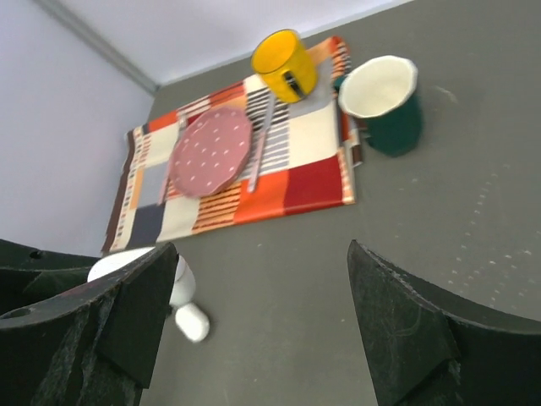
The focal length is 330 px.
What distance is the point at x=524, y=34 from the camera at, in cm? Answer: 42.1 cm
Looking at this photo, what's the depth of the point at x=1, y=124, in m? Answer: 0.616 m
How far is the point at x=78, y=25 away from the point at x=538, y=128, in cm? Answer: 87.2 cm
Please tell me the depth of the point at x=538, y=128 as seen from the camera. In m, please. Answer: 0.370 m
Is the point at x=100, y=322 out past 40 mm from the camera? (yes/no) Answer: Yes
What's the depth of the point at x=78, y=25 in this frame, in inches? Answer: 28.7 in
